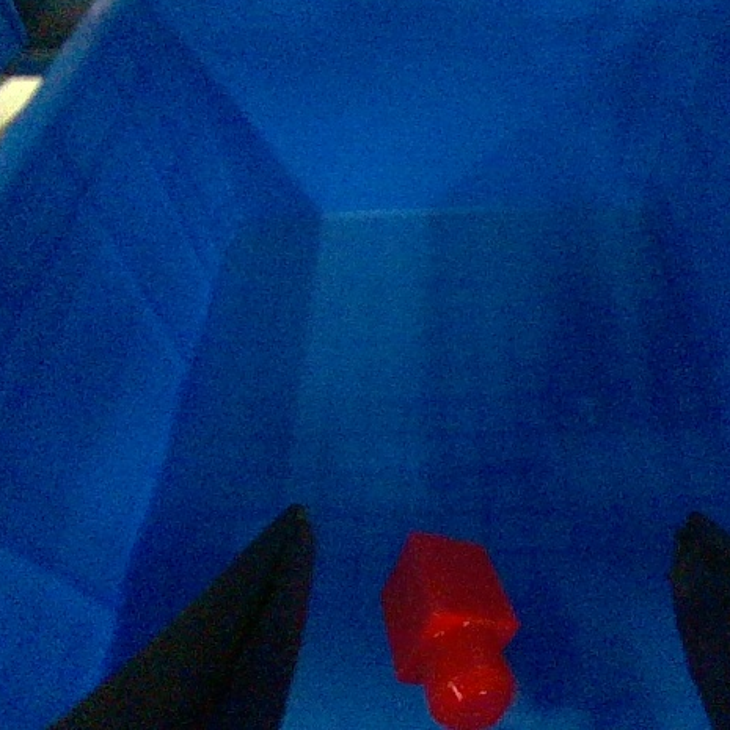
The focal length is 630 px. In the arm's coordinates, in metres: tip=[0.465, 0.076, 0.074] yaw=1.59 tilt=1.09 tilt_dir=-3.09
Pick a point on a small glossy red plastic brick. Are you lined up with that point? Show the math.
Small glossy red plastic brick: at (449, 627)
Spot straight below the gripper: (478, 645)
Offset right in the picture ≈ -0.010 m
Offset up in the picture ≈ 0.005 m
Picture right, in the arm's axes = (cos(yaw), sin(yaw)) = (cos(1.59), sin(1.59)) = (-0.019, 1.000)
Picture up, in the arm's axes = (-sin(yaw), cos(yaw)) = (-1.000, -0.019)
Move = offset right × picture right + offset up × picture up = -0.010 × (-0.019, 1.000) + 0.005 × (-1.000, -0.019) = (-0.005, -0.010) m
New position = tip + move = (0.465, 0.076) + (-0.005, -0.010) = (0.460, 0.066) m
Distance to move = √((-0.005)² + (-0.010)²) = 0.011 m
Lined up (within 0.02 m)? 0.011 < 0.02, so yes
